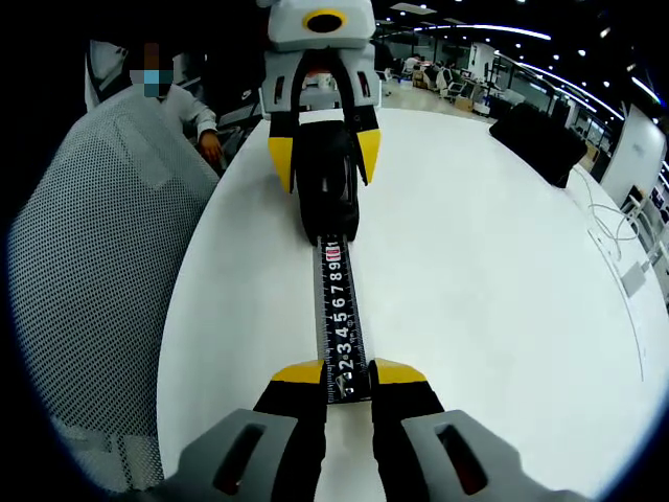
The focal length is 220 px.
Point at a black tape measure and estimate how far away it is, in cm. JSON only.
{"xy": [345, 349], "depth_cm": 11.9}
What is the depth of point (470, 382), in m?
0.11
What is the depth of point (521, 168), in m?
0.30
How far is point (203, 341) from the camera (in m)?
0.13
